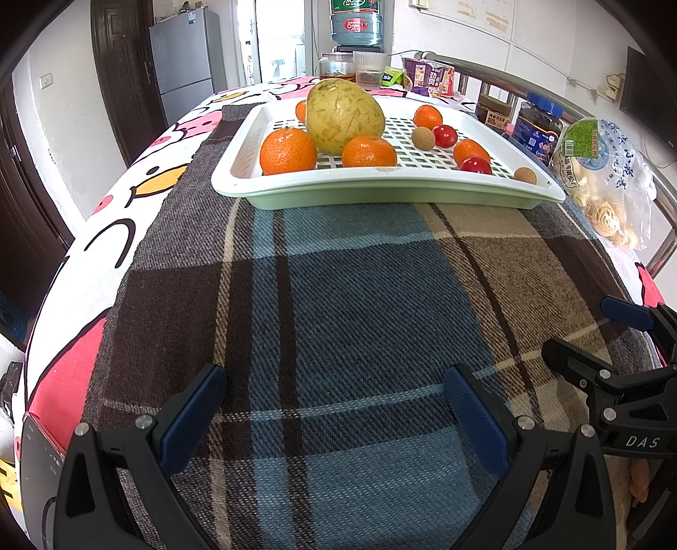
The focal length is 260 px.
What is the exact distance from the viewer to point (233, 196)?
5.67 inches

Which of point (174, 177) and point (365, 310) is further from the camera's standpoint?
point (174, 177)

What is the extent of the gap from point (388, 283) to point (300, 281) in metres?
0.049

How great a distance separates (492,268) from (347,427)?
0.134 m

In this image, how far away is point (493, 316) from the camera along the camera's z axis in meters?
0.129

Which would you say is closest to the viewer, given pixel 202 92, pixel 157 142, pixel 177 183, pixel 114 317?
pixel 114 317

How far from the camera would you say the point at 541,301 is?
0.443 feet

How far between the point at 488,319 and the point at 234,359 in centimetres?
13.6

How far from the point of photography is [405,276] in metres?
0.145

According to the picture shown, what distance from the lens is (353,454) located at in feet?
0.295

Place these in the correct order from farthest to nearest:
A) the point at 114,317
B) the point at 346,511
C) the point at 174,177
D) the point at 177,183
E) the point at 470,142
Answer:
1. the point at 174,177
2. the point at 177,183
3. the point at 470,142
4. the point at 114,317
5. the point at 346,511

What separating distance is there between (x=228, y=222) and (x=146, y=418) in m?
0.147

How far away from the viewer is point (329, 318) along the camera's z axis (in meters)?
0.129

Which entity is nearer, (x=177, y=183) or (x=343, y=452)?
(x=343, y=452)

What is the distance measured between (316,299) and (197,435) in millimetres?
88

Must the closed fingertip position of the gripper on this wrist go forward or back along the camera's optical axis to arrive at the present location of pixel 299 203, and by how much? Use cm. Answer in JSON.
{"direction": "forward", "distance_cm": 4.6}

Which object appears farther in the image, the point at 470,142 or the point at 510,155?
the point at 510,155

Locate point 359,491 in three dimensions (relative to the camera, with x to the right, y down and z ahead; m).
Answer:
(0.010, 0.080, 0.081)

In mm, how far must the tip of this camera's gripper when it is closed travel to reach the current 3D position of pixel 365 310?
30

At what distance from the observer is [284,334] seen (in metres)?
0.124

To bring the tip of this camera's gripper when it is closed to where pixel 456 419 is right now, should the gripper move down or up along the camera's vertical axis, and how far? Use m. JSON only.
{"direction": "down", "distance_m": 0.022}

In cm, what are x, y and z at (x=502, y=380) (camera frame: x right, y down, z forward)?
(8.5, 4.5, 10.6)

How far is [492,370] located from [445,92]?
0.810 meters

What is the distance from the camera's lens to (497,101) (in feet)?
1.067

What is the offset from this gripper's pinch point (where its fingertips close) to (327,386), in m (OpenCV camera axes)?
(-0.003, 0.007, -0.022)

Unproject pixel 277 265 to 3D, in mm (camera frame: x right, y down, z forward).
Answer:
(-33, -15, 150)

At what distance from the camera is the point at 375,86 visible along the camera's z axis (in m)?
0.515
